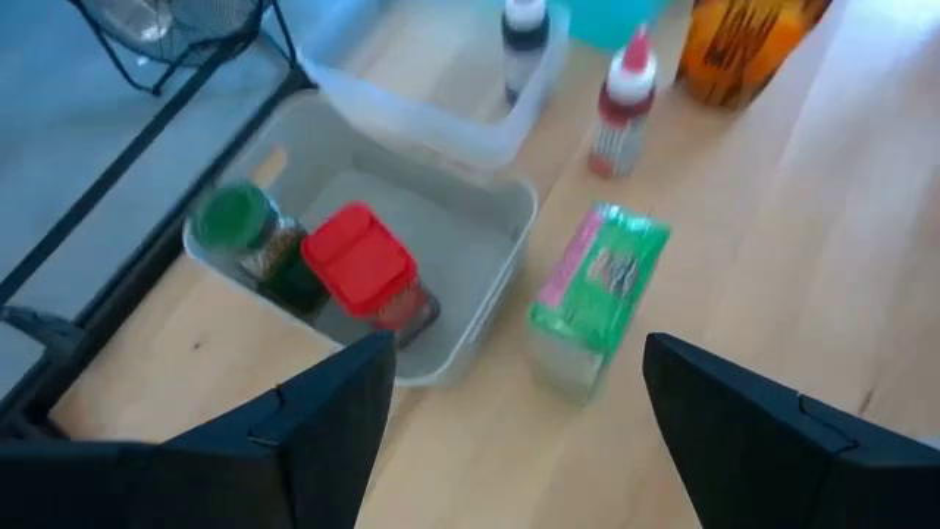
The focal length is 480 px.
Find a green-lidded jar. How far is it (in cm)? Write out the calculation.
Pixel: (243, 228)
Edge pixels: (246, 272), (291, 219)
Size in pixels = sqrt((291 - 246)^2 + (272 - 219)^2) = 70 px
Real size: about 3.9 cm
Depth = focal length * real size / size in pixels = 480 * 3.9 / 70 = 26.7 cm
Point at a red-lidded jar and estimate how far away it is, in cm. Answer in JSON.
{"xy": [363, 265], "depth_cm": 26.7}
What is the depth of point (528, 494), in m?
0.29
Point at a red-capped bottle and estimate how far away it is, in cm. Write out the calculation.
Pixel: (627, 90)
Edge pixels: (599, 95), (649, 108)
Size in pixels = sqrt((649 - 599)^2 + (108 - 95)^2) = 52 px
Real size: about 3.2 cm
Depth = focal length * real size / size in pixels = 480 * 3.2 / 52 = 29.5 cm
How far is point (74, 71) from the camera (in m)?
1.74
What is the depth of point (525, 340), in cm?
32.7
